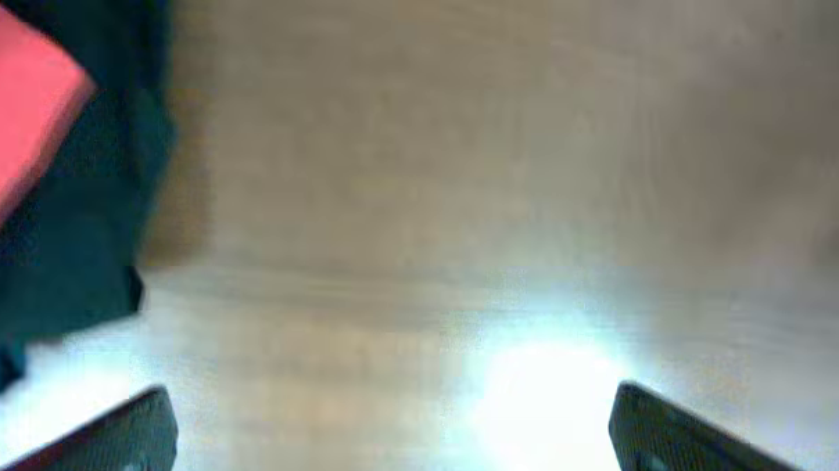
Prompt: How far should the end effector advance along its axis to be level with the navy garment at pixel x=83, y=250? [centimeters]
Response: Something like 13.8 centimeters.

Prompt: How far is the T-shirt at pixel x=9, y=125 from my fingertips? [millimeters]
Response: I'd put it at 226 millimeters.

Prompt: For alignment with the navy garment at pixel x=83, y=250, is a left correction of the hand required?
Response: yep

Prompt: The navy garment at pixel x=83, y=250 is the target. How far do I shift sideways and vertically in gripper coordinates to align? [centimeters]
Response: Move 16.4 centimeters left and 3.0 centimeters down.

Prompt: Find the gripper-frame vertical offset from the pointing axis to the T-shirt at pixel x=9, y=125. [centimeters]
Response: Go 3.4 centimeters up.

